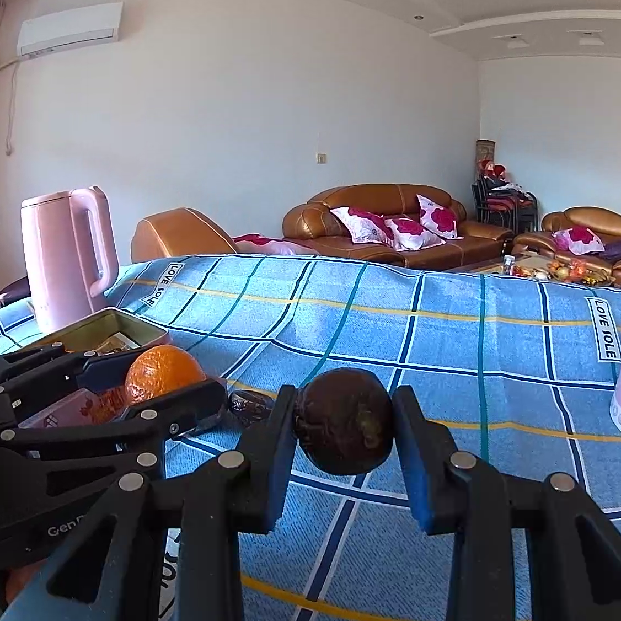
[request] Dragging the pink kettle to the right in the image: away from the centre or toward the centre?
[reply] toward the centre
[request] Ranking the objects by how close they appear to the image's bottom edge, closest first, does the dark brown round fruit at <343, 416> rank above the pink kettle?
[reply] yes
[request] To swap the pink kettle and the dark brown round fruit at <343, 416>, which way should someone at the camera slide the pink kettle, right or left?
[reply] right
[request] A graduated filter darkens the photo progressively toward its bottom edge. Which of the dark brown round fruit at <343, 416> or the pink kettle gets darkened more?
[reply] the dark brown round fruit
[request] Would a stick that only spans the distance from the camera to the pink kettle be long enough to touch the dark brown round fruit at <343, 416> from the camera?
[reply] yes
